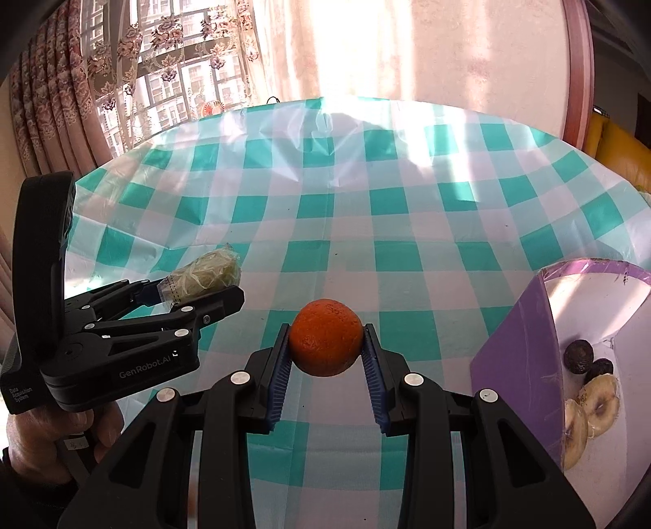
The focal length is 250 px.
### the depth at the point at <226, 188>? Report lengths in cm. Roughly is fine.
It's 41 cm away.

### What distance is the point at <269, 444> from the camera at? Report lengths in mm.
Looks like 159 mm.

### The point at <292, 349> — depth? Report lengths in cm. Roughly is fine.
It's about 11 cm away.

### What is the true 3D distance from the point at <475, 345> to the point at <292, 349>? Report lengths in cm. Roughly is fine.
Straight line: 19 cm.

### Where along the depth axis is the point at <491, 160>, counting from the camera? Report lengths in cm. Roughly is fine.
It's about 33 cm away.

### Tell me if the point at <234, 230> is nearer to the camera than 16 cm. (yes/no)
no

